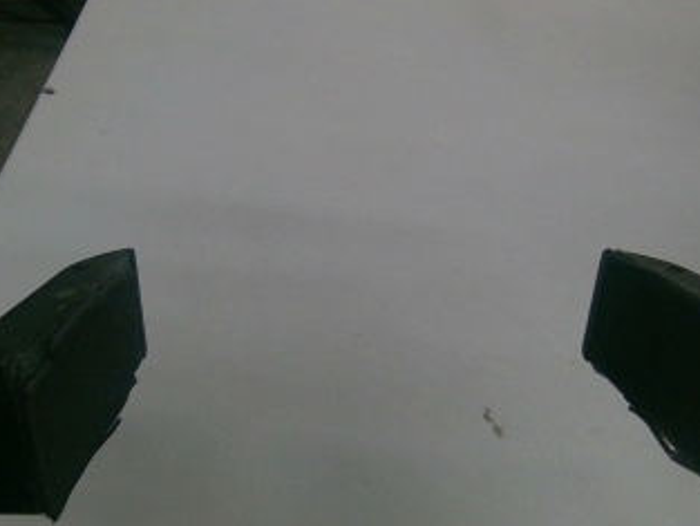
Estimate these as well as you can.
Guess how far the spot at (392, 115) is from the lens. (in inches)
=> Roughly 8.2 in.
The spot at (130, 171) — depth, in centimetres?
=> Roughly 16.4 cm.
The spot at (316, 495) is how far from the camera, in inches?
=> Roughly 4.7 in.
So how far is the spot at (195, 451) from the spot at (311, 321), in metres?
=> Roughly 0.049 m.
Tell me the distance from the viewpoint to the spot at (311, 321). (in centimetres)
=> Roughly 14.6 cm.
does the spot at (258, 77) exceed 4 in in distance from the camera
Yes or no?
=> Yes.
